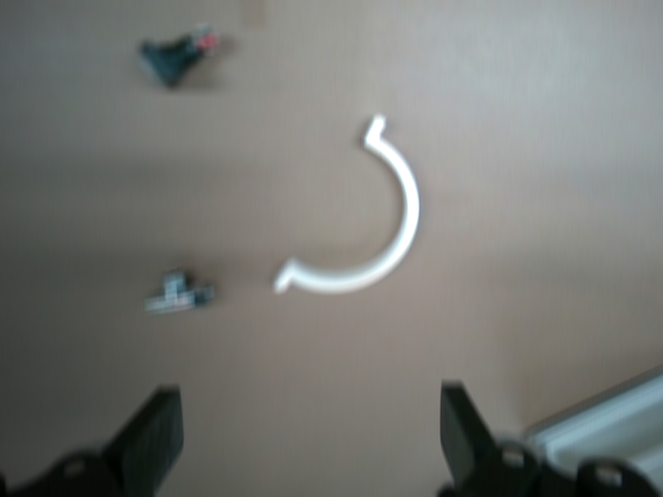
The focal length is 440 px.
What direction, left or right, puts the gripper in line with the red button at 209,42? left
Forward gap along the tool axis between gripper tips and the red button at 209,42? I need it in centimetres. 23.3
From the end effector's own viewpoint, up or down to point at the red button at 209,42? up
